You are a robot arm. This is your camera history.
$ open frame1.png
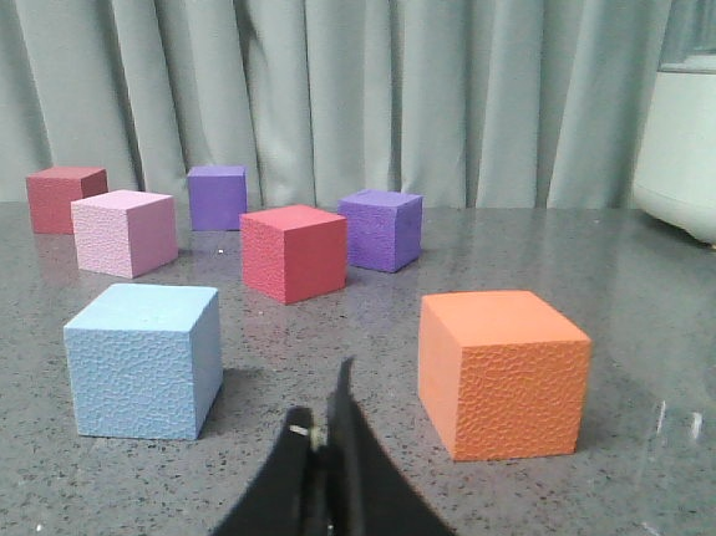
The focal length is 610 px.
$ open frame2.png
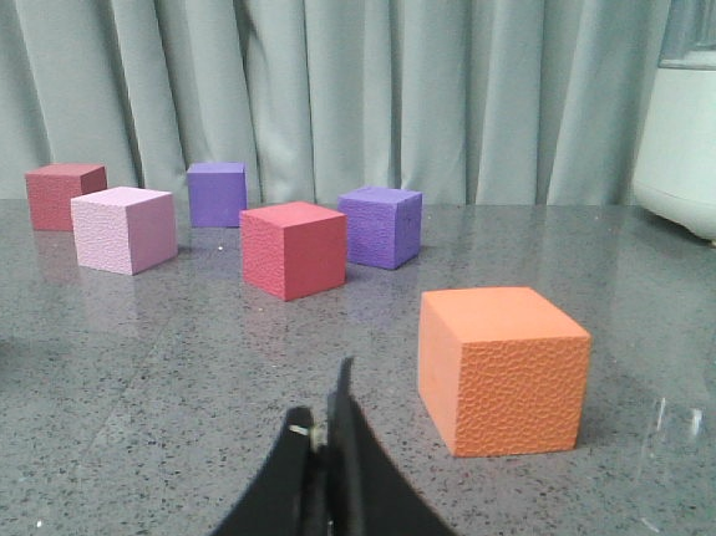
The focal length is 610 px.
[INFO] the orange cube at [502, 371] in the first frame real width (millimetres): 84
